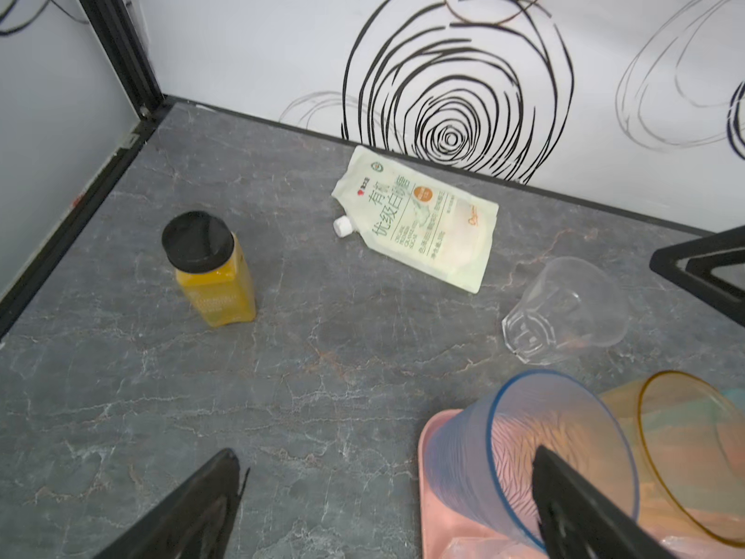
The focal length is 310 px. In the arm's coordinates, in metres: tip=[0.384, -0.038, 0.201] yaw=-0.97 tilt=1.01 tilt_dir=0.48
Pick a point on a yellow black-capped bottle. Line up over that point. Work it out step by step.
Yellow black-capped bottle: pixel (208, 268)
Spot straight below the gripper: (339, 477)
Offset right in the picture: about -0.107 m
Offset up in the picture: about 0.118 m
Picture right, in the arm's axes = (cos(yaw), sin(yaw)) = (cos(-0.97), sin(-0.97)) = (0.565, -0.825)
Picture up, in the arm's axes = (-sin(yaw), cos(yaw)) = (0.825, 0.565)
Move = offset right * picture right + offset up * picture up = -0.107 * (0.565, -0.825) + 0.118 * (0.825, 0.565) = (0.037, 0.155) m
Target = tip + move = (0.384, -0.038) + (0.037, 0.155) = (0.421, 0.117) m
Length of the move = sqrt(0.037^2 + 0.155^2) = 0.159 m
Lined up before the move (within 0.02 m)? 0.159 >= 0.02, so no
